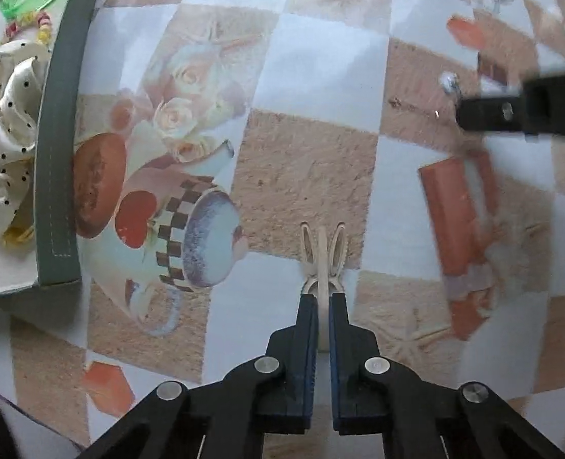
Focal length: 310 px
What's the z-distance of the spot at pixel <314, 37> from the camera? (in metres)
The camera sees the spot at pixel <314, 37> at a depth of 0.18 metres.
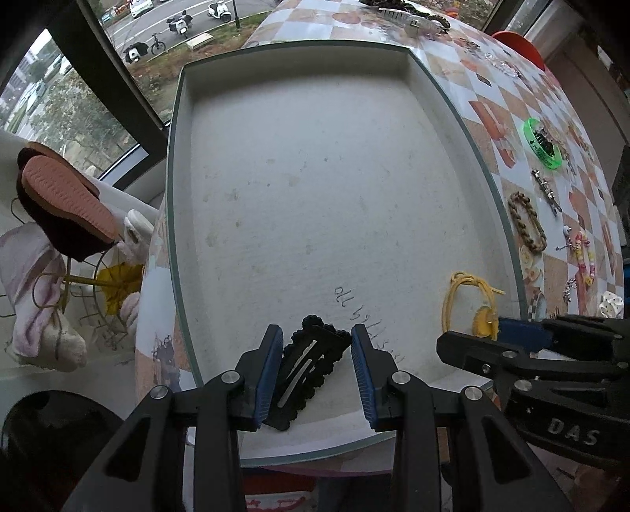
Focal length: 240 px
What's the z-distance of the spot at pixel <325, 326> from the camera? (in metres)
The camera sees the spot at pixel <325, 326> at a depth of 0.12 metres.
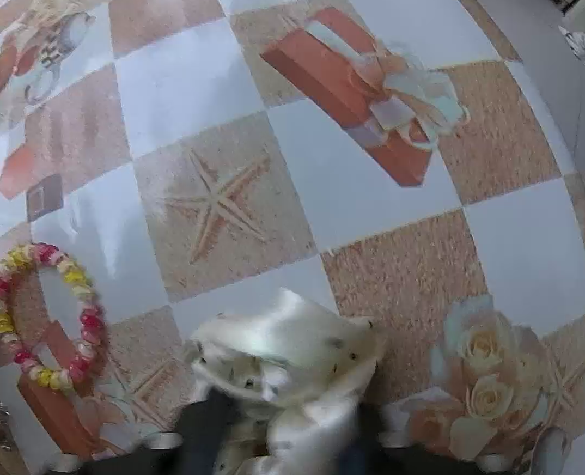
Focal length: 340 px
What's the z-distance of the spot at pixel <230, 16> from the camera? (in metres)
The camera sees the spot at pixel <230, 16> at a depth of 0.14 metres.
